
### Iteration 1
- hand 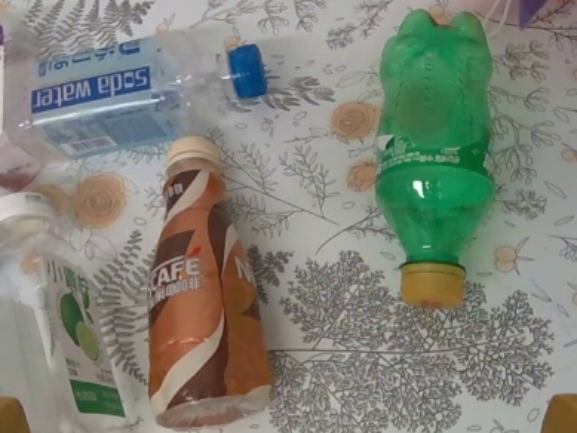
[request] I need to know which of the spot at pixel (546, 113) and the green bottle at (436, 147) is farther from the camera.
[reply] spot at pixel (546, 113)

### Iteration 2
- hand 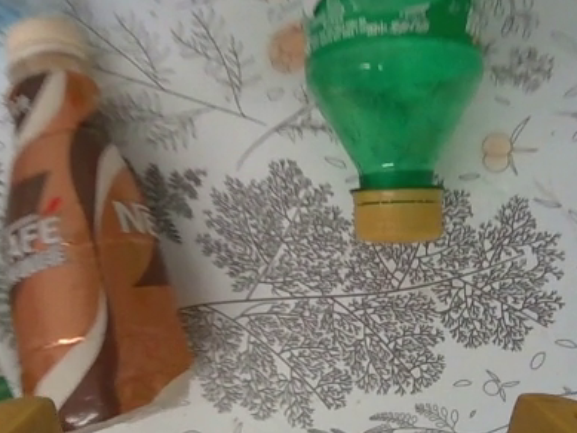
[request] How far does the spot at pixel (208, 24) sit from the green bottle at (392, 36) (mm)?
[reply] 104

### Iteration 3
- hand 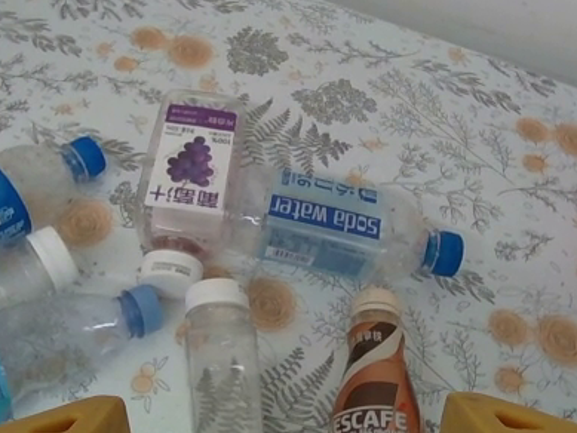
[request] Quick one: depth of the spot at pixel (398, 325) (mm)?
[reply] 378
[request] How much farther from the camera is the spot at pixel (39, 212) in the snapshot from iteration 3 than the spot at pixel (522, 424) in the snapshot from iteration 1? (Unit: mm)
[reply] 102

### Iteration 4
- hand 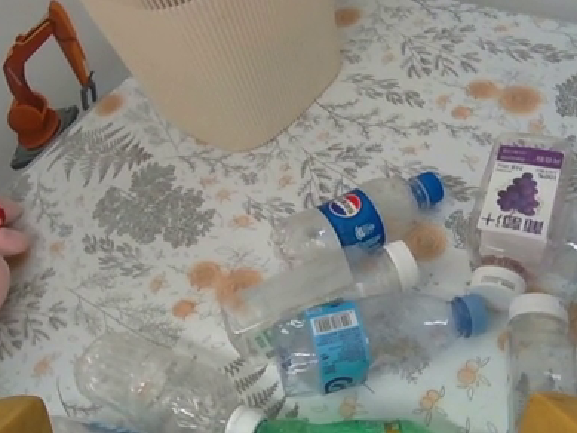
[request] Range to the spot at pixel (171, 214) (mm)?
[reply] 625

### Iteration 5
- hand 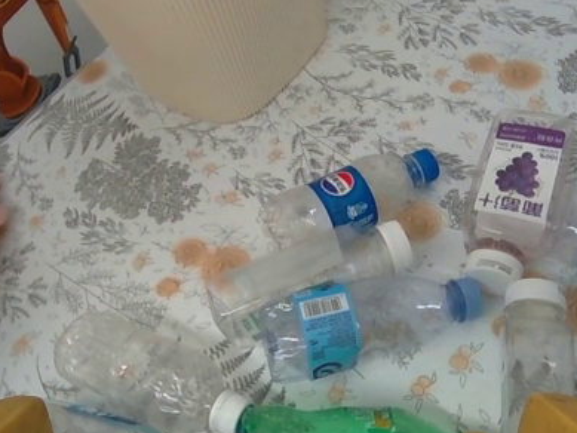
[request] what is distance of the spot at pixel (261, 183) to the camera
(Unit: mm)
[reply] 571
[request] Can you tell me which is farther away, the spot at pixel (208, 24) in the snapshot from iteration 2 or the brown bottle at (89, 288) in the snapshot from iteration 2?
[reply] spot at pixel (208, 24) in the snapshot from iteration 2
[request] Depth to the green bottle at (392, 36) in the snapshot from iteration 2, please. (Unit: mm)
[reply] 178

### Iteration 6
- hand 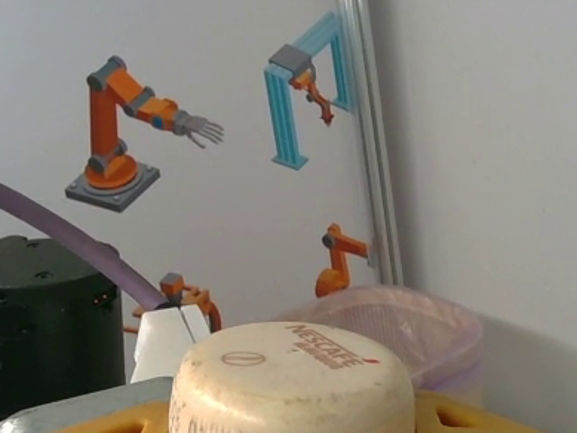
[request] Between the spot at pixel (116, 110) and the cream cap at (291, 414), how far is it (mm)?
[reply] 741
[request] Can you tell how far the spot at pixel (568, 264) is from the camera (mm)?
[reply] 724
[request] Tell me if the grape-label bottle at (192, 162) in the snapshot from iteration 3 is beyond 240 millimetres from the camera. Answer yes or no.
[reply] Yes.
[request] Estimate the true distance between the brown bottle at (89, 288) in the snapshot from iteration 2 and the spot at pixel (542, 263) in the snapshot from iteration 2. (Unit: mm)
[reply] 166
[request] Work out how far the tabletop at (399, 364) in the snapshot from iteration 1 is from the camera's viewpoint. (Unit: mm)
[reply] 312
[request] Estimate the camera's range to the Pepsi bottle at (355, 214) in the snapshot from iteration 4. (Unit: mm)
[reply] 491
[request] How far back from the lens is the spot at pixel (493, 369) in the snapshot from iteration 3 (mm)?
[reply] 407
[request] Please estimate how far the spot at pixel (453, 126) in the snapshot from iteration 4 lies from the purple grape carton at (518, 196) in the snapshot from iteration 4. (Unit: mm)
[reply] 139
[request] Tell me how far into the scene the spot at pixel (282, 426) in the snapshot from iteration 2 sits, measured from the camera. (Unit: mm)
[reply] 238
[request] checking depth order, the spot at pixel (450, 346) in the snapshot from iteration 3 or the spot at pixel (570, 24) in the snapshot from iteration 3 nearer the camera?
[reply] spot at pixel (450, 346) in the snapshot from iteration 3
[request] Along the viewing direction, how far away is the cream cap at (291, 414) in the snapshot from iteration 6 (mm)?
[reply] 65
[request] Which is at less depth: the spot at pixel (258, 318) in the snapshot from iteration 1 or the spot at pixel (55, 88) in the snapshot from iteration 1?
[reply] spot at pixel (258, 318) in the snapshot from iteration 1
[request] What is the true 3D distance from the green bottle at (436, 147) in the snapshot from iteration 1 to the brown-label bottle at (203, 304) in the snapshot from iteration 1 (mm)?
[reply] 136
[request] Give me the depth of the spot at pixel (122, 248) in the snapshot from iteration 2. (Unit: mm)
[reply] 207
